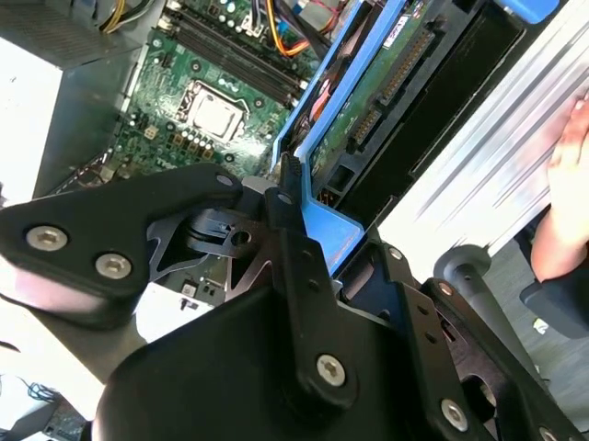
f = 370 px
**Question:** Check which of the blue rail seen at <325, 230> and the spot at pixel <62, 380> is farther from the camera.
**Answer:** Farther: the blue rail seen at <325, 230>

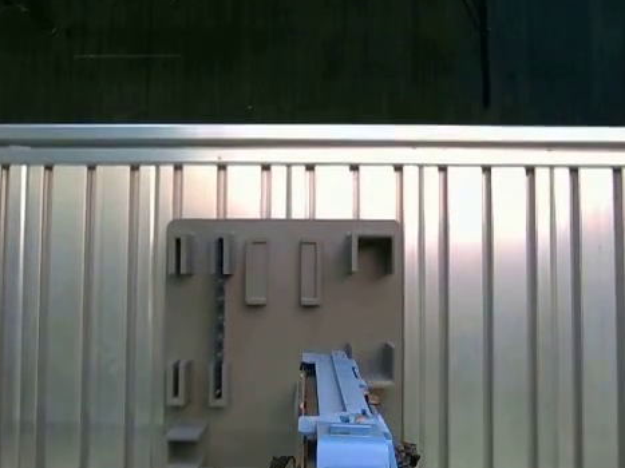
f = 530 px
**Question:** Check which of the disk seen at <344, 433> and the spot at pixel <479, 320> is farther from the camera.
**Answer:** Farther: the spot at pixel <479, 320>

